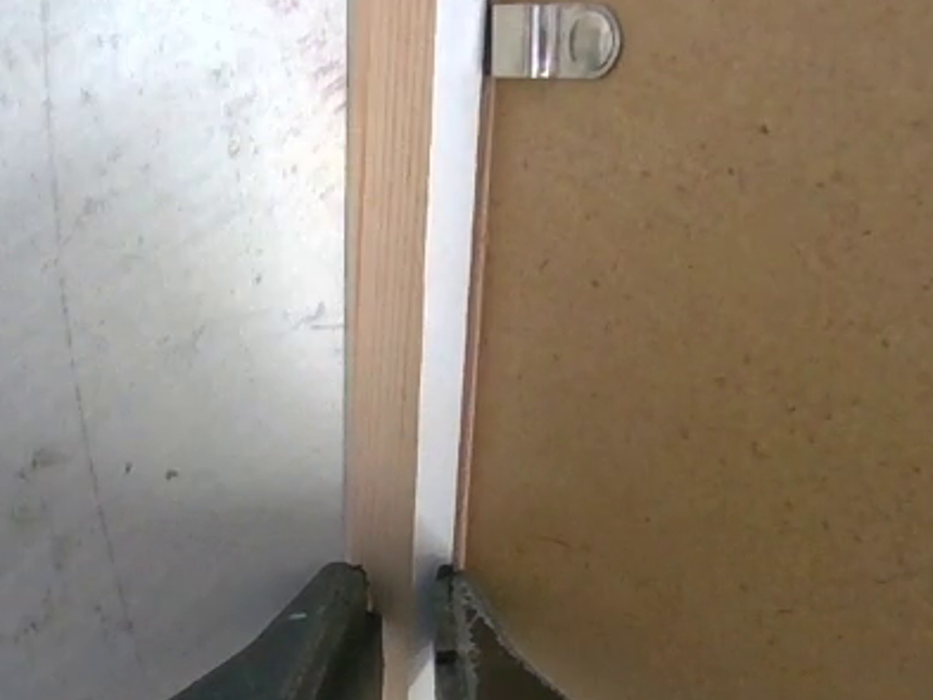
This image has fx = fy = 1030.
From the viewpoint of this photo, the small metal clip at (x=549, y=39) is 13 cm away.
